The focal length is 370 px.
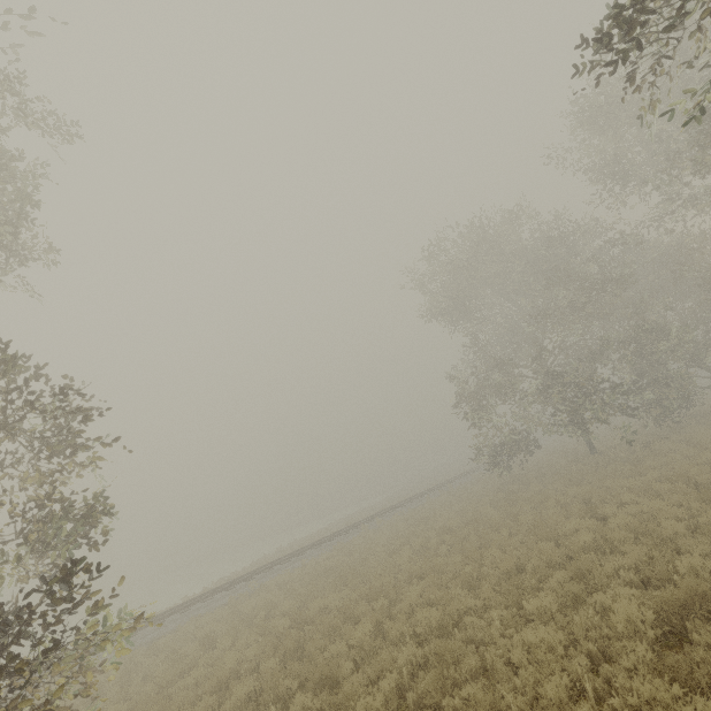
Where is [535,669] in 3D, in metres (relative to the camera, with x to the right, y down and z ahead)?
(2.68, 4.68, 5.47)

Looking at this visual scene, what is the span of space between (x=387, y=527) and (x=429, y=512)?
314cm

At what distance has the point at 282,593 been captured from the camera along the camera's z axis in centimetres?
1697

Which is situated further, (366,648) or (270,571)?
(270,571)

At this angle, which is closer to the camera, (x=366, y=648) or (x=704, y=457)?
(x=366, y=648)

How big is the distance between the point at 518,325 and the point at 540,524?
17.9 m

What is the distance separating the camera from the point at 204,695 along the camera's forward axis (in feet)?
29.8

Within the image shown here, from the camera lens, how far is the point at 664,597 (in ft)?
19.0

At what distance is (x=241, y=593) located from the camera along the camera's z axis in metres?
18.9

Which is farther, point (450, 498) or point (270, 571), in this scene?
point (450, 498)

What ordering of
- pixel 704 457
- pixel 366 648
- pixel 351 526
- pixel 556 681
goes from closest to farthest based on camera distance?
pixel 556 681 < pixel 366 648 < pixel 704 457 < pixel 351 526

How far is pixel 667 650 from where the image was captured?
17.8 feet

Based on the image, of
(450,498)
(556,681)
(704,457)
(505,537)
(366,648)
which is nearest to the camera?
(556,681)

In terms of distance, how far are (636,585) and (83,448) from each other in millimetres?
11237

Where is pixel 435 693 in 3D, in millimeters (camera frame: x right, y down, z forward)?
(1293, 5461, 5910)

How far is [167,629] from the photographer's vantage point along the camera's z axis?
57.0 feet

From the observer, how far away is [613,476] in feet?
52.7

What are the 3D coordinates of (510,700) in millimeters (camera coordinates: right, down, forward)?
(2251, 5017, 5333)

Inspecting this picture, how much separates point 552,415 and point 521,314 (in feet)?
24.7

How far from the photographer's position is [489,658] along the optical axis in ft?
21.2

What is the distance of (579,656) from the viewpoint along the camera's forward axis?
18.2 feet

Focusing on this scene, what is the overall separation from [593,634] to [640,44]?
843 centimetres
